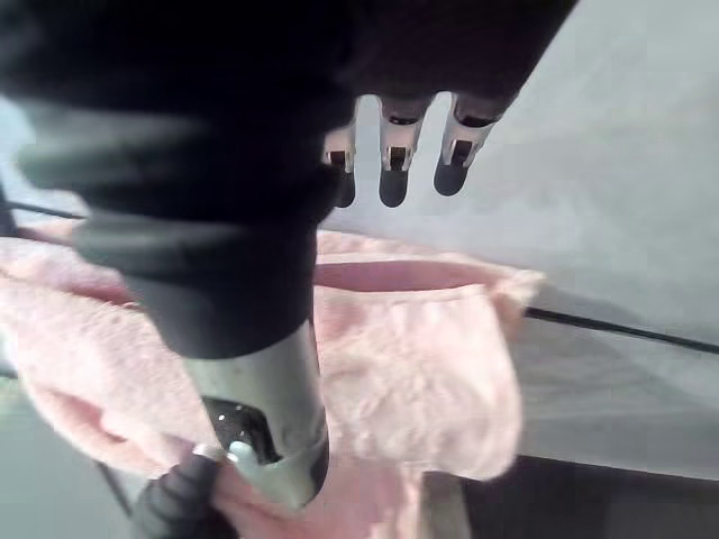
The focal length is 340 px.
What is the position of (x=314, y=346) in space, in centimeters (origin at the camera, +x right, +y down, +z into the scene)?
(-0.9, 1.6, 8.5)

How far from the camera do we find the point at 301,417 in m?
0.088

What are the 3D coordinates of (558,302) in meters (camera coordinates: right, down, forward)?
(0.184, 0.018, 0.298)

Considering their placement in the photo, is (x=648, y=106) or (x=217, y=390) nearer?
(x=217, y=390)

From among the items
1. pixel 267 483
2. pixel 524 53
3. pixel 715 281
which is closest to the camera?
pixel 524 53

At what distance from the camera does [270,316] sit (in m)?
0.069

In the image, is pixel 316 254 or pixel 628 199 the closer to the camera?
pixel 316 254

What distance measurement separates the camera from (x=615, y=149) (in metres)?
0.230

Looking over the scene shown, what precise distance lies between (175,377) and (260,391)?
0.200 meters

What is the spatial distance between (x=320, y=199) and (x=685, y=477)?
2.352 feet

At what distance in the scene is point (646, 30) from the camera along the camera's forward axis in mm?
193

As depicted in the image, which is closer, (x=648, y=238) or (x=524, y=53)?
(x=524, y=53)

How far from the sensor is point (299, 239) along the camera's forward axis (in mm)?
63

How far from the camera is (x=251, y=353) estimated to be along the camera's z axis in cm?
7.2

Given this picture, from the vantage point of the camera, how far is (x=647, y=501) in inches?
19.01

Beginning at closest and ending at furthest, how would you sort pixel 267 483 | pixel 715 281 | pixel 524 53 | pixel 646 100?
pixel 524 53 < pixel 267 483 < pixel 646 100 < pixel 715 281

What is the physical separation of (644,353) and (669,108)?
23.4cm

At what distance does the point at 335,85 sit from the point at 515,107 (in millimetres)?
211

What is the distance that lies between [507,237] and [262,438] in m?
0.241

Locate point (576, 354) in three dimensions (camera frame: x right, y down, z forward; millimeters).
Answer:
(224, 72, 334)

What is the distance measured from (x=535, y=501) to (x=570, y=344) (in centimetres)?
26.7

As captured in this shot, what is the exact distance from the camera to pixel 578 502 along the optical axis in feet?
1.510

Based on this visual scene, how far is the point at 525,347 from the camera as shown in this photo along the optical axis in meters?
0.327
